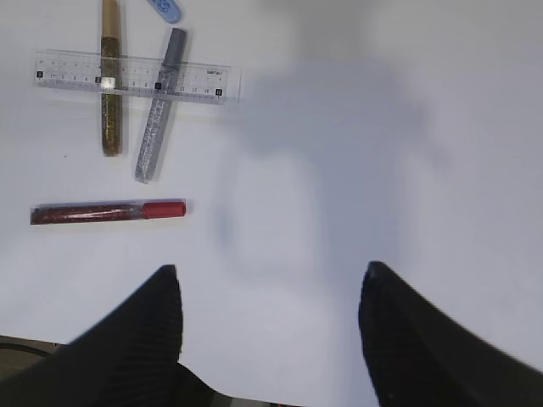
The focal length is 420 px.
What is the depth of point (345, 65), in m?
0.349
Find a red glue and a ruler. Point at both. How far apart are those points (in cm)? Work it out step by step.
Red glue: pixel (105, 212), depth ≈ 34.9 cm
Ruler: pixel (136, 79), depth ≈ 35.3 cm
Difference in the image plane ≈ 11.5 cm
Depth difference = 35.3 - 34.9 = 0.4 cm
Total distance = sqrt(difference in the image plane^2 + depth difference^2) = sqrt(11.5^2 + 0.4^2) = 11.5 cm
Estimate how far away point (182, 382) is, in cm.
35.9
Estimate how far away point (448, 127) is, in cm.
34.5
